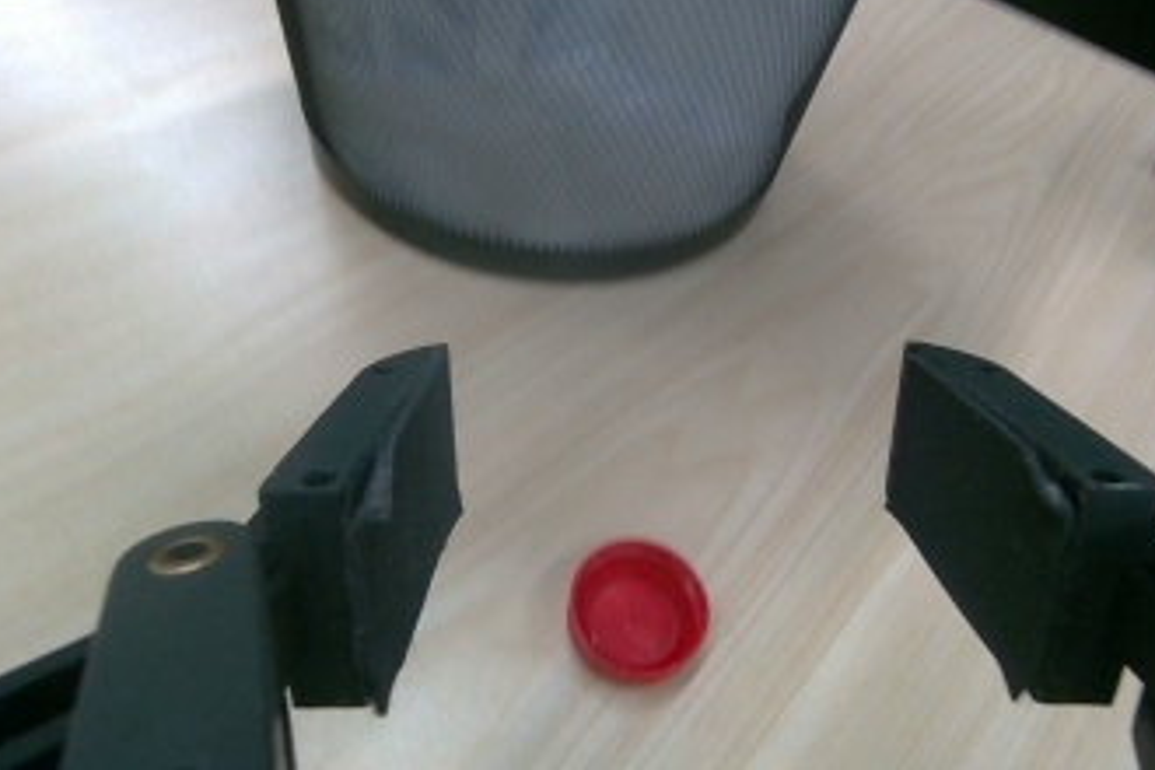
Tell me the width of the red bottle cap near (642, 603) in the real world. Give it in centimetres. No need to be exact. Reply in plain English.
Width-wise, the red bottle cap near (642, 603) comes in at 3 cm.

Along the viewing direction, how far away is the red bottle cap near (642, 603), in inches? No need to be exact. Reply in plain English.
Seen from the camera, the red bottle cap near (642, 603) lies at a depth of 7 in.

